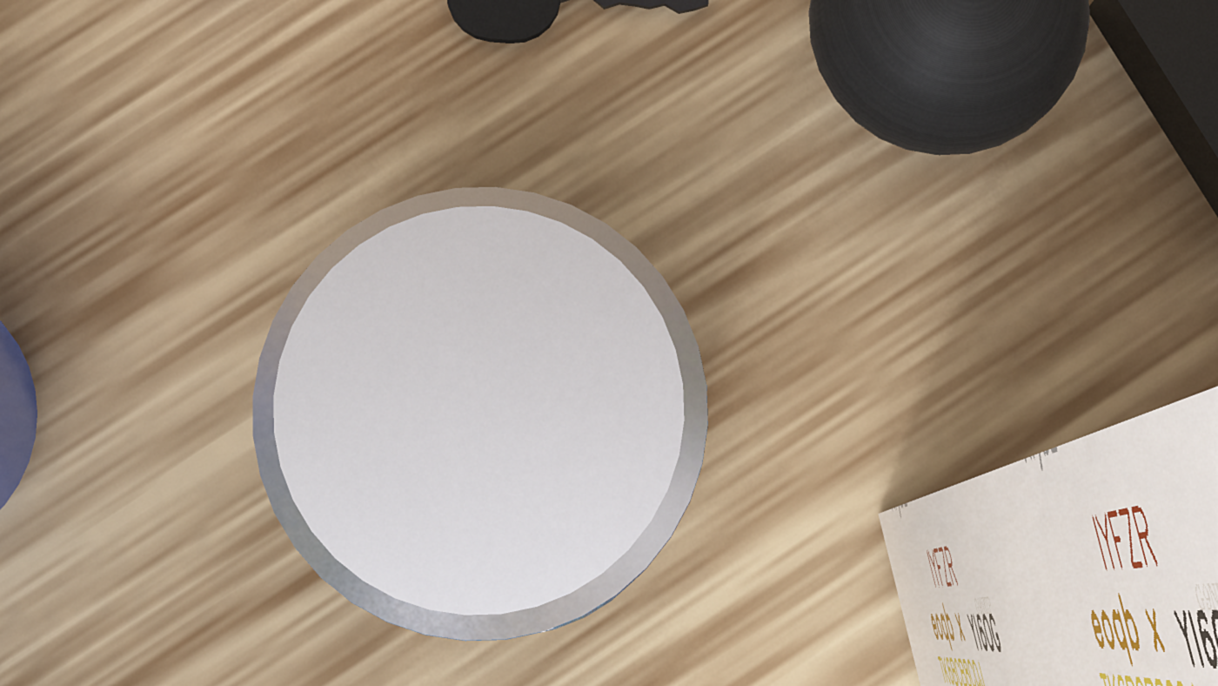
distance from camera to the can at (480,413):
34 centimetres
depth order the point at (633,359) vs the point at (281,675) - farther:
the point at (281,675)
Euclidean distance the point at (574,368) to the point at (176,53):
16 centimetres
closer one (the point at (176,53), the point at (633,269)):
the point at (633,269)
